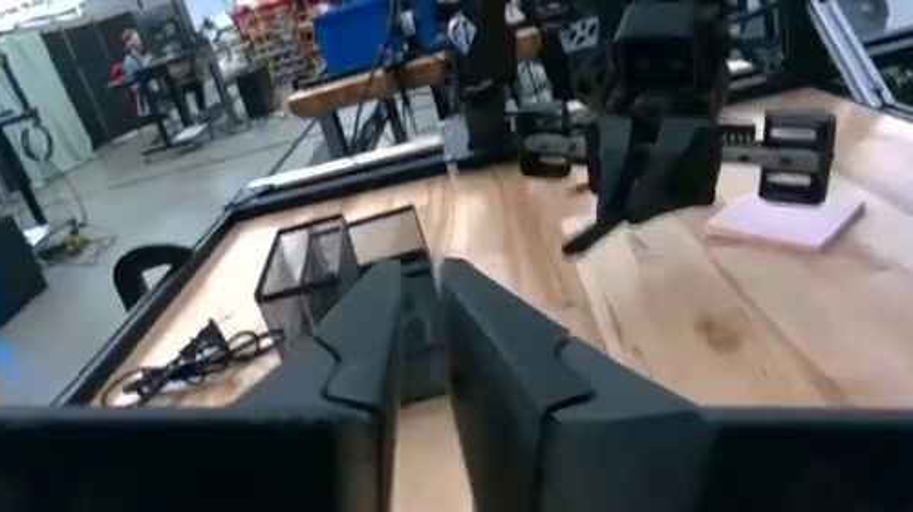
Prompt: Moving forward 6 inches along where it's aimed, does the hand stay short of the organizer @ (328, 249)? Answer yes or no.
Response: yes

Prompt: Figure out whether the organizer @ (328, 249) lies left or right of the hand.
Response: left

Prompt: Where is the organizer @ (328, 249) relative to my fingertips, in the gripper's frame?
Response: left by 1.7 inches; down by 4.9 inches; forward by 10.8 inches

